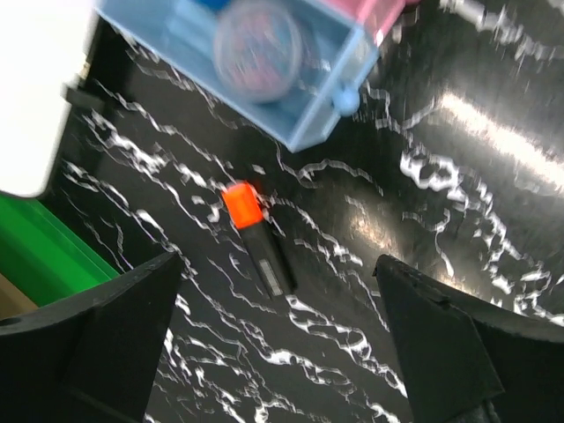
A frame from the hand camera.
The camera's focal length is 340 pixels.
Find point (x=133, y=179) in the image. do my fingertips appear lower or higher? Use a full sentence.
In the image, the fingertips appear lower than point (x=133, y=179).
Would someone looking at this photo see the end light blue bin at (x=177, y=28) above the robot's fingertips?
Yes.
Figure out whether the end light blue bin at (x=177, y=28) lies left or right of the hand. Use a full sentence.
With the gripper as reference, the end light blue bin at (x=177, y=28) sits to the left.
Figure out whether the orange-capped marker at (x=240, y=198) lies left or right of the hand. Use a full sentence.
With the gripper as reference, the orange-capped marker at (x=240, y=198) sits to the left.
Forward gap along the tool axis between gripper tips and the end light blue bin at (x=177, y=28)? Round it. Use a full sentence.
Counting only the direction the gripper points, the end light blue bin at (x=177, y=28) is ahead of the jaw tips by 22 centimeters.
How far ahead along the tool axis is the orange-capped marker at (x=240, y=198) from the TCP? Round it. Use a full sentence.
Along the tool axis, the orange-capped marker at (x=240, y=198) sits beyond the tool tip by 11 centimeters.
